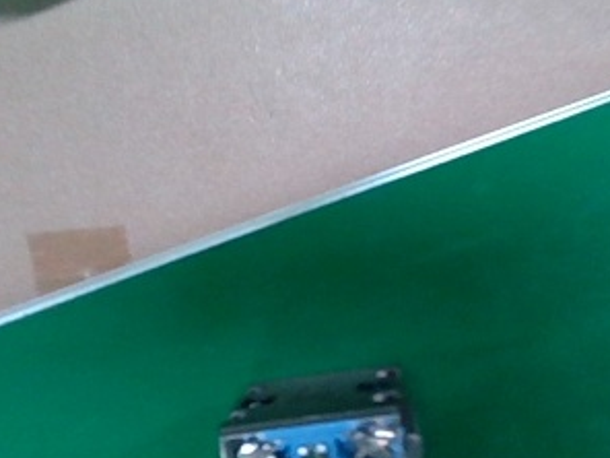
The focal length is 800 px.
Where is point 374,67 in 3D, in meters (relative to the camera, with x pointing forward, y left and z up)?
(0.224, -0.020, 0.044)

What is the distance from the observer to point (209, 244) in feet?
0.543

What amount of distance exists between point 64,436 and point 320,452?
6.6 cm

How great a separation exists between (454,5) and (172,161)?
3.56 inches

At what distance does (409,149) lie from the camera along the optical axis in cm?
22.5

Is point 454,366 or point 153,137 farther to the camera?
point 153,137

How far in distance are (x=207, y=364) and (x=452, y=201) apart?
6.0cm

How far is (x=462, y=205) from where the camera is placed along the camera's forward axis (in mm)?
155

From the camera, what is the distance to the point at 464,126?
0.222 meters

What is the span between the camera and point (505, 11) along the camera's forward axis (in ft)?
0.710

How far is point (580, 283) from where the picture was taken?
0.154 meters

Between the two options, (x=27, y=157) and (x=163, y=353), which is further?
(x=27, y=157)

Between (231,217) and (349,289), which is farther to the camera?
(231,217)

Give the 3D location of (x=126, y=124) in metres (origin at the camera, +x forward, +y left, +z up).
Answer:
(0.236, 0.049, 0.029)

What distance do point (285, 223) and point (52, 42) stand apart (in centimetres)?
11.2

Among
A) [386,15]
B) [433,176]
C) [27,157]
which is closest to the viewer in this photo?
[433,176]

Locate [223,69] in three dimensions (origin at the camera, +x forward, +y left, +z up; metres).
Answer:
(0.230, 0.022, 0.044)

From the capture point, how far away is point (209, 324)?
0.542 ft

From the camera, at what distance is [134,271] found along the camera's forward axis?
0.550ft

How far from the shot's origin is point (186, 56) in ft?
0.758

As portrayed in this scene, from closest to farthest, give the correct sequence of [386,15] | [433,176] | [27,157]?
[433,176] → [386,15] → [27,157]

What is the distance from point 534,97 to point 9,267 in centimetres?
16.0

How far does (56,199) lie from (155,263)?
87mm
